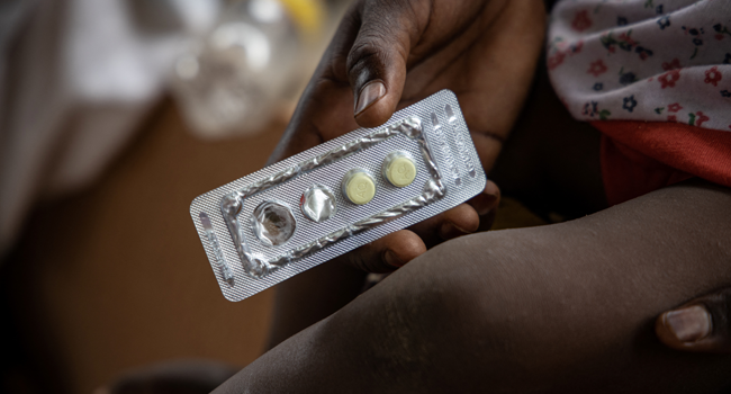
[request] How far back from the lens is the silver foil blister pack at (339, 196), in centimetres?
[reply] 21.3
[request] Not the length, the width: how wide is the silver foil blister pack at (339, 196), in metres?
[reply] 0.034
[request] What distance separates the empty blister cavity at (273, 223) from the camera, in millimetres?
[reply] 212
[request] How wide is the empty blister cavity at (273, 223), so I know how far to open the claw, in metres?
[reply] 0.014
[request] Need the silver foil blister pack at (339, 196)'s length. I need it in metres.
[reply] 0.092
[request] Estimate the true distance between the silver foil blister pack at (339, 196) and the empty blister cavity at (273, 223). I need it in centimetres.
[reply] 2.2
